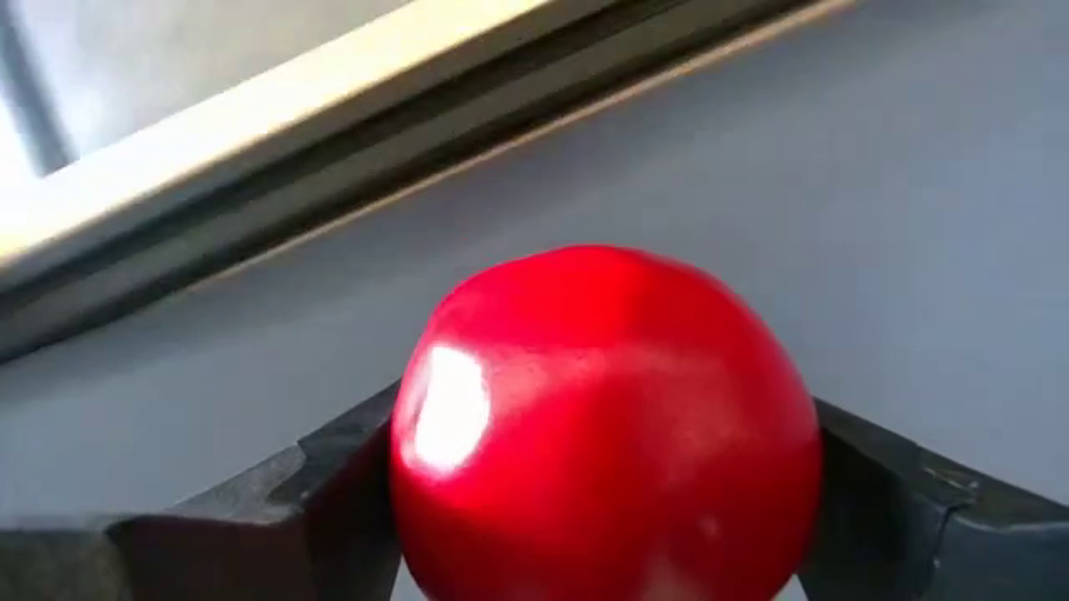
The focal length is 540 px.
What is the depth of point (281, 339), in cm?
14.6
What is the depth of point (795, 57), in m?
0.13
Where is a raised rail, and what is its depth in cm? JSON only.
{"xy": [334, 151], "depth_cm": 13.1}
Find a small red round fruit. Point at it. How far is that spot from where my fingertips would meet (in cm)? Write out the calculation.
Where the fingertips would meet: pixel (589, 400), depth ≈ 11.0 cm
Small red round fruit: pixel (603, 416), depth ≈ 6.5 cm
Forward = object depth - fingertip depth = 6.5 - 11.0 = -4.5 cm
Right of the fingertips ≈ -0.2 cm
Down from the fingertips ≈ -0.6 cm
Distance = √(forward² + right² + down²) = √((-4.5)² + (-0.2)² + (-0.6)²) = 4.5 cm
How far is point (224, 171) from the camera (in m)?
0.13
